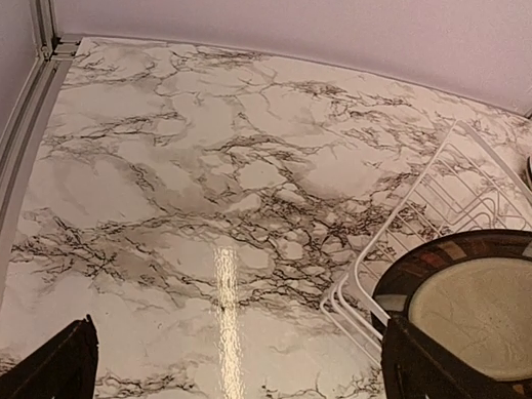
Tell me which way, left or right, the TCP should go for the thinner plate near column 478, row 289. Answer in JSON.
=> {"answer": "right"}
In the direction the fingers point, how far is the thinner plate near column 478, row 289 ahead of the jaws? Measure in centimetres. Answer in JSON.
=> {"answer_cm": 8.2}
